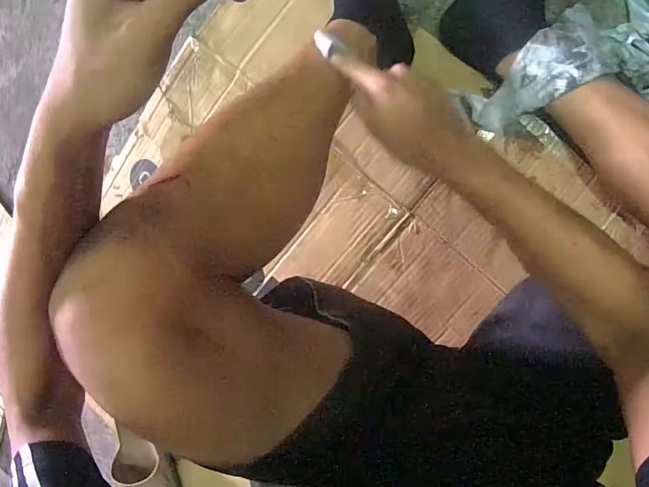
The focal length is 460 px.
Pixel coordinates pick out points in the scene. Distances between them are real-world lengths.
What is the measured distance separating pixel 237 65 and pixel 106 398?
0.480 metres

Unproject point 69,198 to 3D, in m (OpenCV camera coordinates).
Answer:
(-0.142, -0.023, 0.226)

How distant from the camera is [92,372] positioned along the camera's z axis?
9.51 inches

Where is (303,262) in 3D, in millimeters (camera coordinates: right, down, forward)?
(-28, 26, 621)

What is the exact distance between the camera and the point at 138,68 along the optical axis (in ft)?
0.587

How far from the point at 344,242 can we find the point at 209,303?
0.341 metres

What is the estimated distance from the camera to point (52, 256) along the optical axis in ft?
0.781

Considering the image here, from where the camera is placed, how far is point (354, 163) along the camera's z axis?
59.1cm

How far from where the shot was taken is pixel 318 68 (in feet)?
1.317

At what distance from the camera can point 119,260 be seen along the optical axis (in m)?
0.246

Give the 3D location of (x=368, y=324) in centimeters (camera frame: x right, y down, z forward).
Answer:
(4.2, 7.7, 43.0)

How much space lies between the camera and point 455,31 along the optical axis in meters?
0.531

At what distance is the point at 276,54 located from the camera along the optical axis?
22.44 inches

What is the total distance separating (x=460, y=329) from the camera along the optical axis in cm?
58.3
